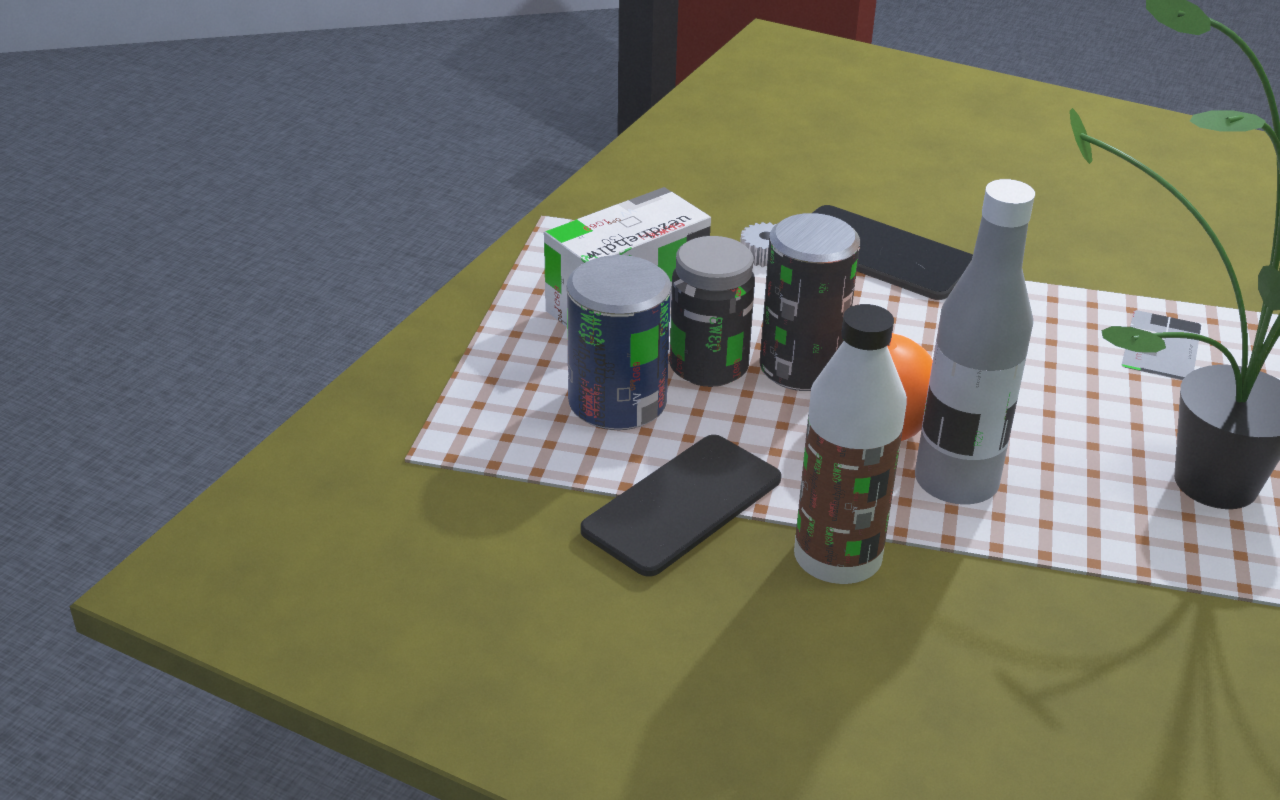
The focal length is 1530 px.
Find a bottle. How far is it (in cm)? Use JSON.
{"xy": [851, 453], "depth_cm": 93.4}
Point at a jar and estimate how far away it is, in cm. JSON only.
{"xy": [711, 311], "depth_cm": 112.1}
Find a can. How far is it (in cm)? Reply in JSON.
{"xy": [618, 341], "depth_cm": 107.2}
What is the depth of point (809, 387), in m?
1.160
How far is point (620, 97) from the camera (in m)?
2.935
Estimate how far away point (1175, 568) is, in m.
1.017
